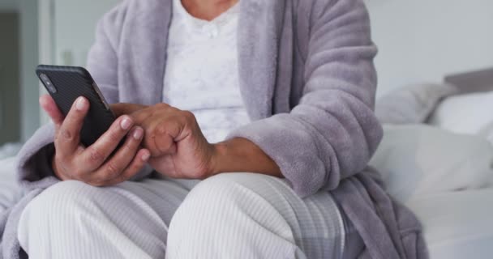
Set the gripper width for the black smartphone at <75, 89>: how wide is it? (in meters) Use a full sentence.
A grasp on the black smartphone at <75, 89> requires a jaw opening of about 0.06 m.
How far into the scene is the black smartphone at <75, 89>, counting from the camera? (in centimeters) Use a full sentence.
Measured from the camera, the black smartphone at <75, 89> is 111 cm away.
